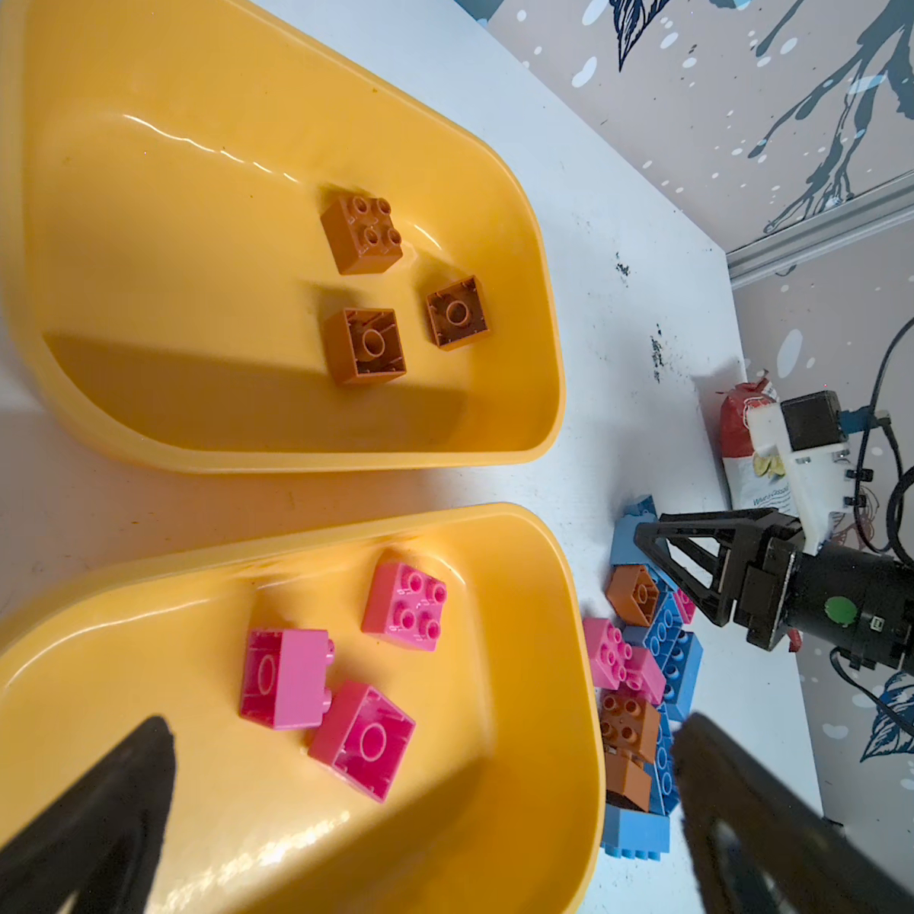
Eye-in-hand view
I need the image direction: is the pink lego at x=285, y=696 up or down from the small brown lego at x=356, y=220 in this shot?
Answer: down
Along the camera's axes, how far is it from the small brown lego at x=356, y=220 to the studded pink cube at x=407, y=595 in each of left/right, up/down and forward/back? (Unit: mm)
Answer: right: 26 millimetres, then down: 174 millimetres, then back: 22 millimetres
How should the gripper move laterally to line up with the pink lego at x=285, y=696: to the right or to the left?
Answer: left
